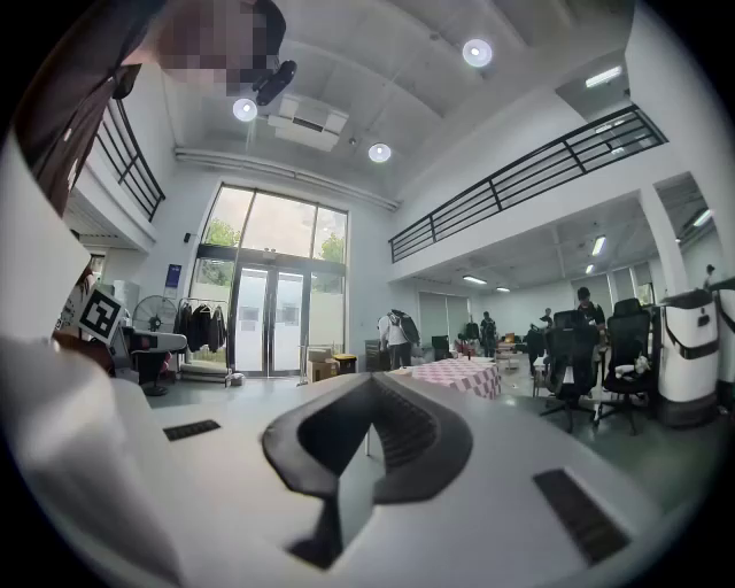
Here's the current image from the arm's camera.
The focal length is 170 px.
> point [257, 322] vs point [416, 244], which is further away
point [416, 244]
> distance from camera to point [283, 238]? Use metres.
3.91 metres
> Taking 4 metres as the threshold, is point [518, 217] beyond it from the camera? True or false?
false
